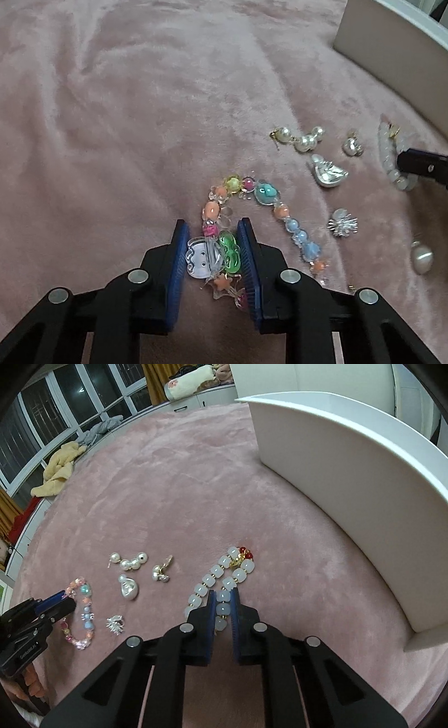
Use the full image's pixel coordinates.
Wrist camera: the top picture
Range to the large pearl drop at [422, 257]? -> 15.1 cm.
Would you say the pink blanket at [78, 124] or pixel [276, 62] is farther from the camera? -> Pixel [276, 62].
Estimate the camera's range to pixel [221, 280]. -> 11.2 cm.
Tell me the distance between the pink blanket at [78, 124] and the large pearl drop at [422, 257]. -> 26.0 cm.
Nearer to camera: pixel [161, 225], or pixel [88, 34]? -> Pixel [161, 225].
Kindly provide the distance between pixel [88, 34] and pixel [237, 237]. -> 23.8 cm.
